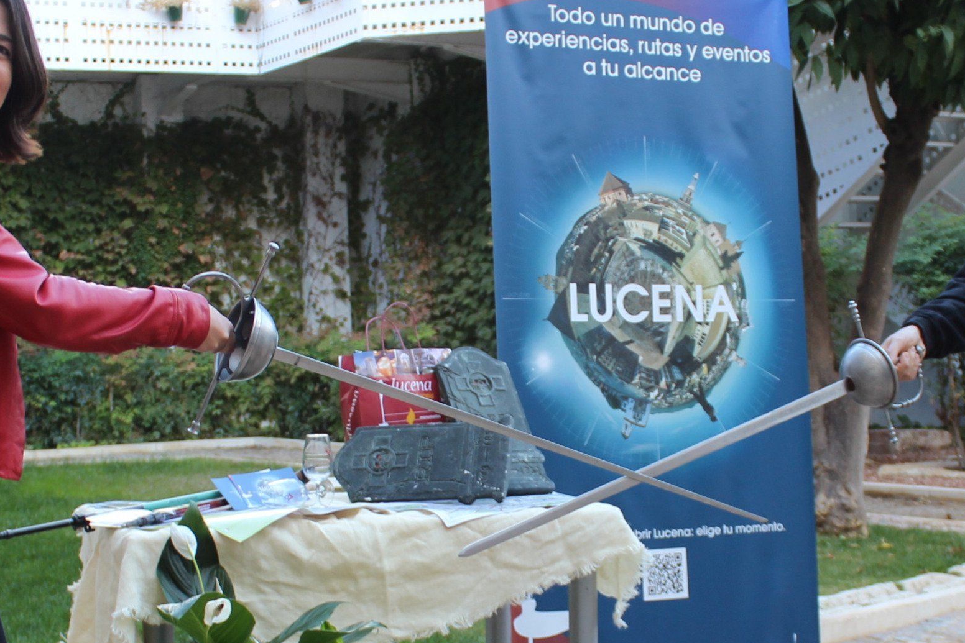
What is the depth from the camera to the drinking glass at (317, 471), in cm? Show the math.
Edges: (314, 433), (319, 501)
True span parallel to the image plane ≈ 16.9 cm
Span in pixels = √((319 - 314)² + (501 - 433)²) = 68 px
Focal length ≈ 1260 px
Distance = focal length × true span / span in pixels = 1260 × 16.9 / 68 = 313.1 cm
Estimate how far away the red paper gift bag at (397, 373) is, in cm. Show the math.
Edges: (395, 301), (394, 424)
True span parallel to the image plane ≈ 30.9 cm
Span in pixels = √((395 - 394)² + (424 - 301)²) = 123 px
Distance = focal length × true span / span in pixels = 1260 × 30.9 / 123 = 316.5 cm
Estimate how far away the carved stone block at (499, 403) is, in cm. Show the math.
Edges: (460, 346), (519, 494)
True span parallel to the image plane ≈ 39.1 cm
Span in pixels = √((519 - 460)² + (494 - 346)²) = 159 px
Distance = focal length × true span / span in pixels = 1260 × 39.1 / 159 = 309.8 cm
